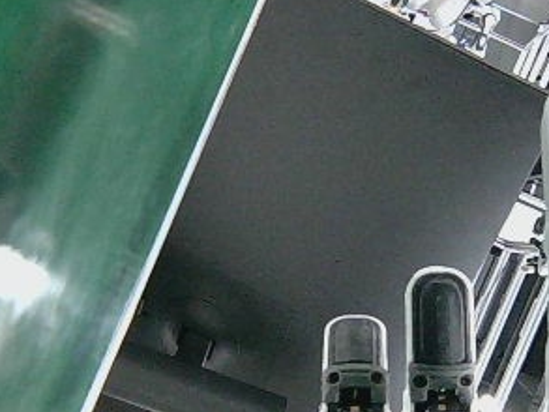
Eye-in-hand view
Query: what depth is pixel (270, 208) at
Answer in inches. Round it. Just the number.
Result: 23
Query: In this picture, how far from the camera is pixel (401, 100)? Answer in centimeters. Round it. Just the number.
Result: 53
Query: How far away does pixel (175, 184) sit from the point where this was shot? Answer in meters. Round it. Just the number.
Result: 0.22
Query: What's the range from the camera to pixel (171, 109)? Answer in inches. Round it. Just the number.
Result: 7
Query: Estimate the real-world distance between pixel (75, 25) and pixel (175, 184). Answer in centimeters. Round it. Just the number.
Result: 10
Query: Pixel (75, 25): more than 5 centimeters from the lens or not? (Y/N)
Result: Y
